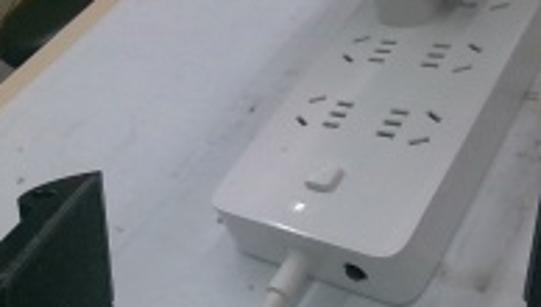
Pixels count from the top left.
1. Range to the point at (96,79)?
Looking through the camera, the point at (96,79) is about 41.8 centimetres away.
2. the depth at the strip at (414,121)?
The scene depth at the strip at (414,121) is 23.7 centimetres.
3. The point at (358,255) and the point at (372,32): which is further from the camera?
Comparing how far the point at (358,255) and the point at (372,32) are from the camera, the farther is the point at (372,32).
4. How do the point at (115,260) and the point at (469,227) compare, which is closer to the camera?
Measured from the camera, the closer of the point at (115,260) and the point at (469,227) is the point at (469,227).
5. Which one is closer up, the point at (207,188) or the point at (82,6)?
Of the point at (82,6) and the point at (207,188), the one nearer the lens is the point at (207,188).
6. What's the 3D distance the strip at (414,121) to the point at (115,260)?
From the strip at (414,121) to the point at (115,260) it is 15.1 centimetres.
